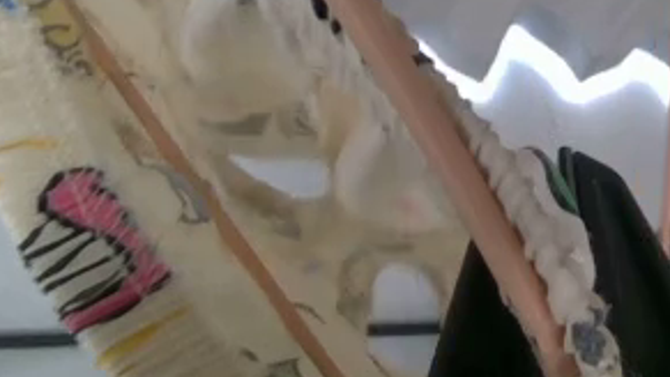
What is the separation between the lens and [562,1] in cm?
106.2

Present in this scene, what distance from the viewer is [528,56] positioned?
3.985 ft

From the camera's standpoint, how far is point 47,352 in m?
1.052

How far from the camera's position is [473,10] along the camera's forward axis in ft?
3.598

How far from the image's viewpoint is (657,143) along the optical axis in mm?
1234

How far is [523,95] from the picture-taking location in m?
1.215

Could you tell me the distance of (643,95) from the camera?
124.9 cm
